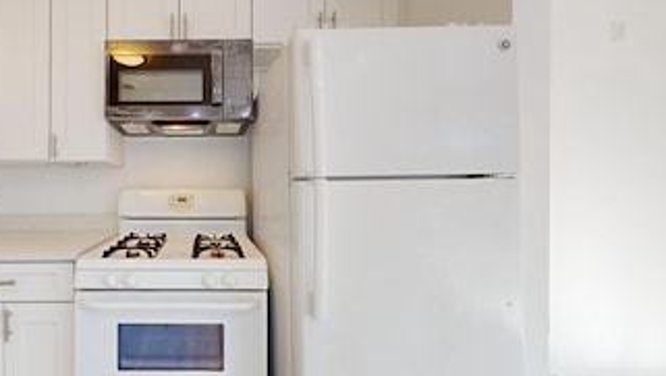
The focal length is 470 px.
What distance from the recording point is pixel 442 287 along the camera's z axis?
1.63 metres

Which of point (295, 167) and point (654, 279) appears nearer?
point (295, 167)

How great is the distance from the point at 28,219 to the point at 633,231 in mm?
3786

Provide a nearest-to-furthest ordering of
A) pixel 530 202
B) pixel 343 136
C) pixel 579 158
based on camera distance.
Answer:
pixel 343 136, pixel 530 202, pixel 579 158

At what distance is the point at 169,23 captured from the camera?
2.30 m

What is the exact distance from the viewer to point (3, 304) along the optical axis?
67.7 inches

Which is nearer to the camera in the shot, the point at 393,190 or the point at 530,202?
the point at 393,190

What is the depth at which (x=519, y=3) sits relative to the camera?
1842 mm

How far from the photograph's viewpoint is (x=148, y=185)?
261 centimetres

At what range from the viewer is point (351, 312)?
5.11ft

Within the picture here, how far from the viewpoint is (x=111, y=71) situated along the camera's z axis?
208 cm

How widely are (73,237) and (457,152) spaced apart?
1.93 meters

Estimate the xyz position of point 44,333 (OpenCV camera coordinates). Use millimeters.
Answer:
(-1231, 630, 1768)

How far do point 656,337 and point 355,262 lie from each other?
2.92 meters

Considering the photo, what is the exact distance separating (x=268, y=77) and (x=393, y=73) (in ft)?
2.21

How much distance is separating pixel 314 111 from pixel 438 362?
0.88 metres

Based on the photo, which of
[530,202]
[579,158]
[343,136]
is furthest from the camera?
[579,158]

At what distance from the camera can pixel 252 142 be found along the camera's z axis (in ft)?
8.84

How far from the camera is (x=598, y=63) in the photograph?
3.57 metres

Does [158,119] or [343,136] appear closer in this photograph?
[343,136]

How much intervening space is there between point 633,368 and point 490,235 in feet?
8.47

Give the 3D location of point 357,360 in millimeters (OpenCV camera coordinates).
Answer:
(52, 543, 1567)

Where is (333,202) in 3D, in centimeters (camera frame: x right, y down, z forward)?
(-2, 5, 153)
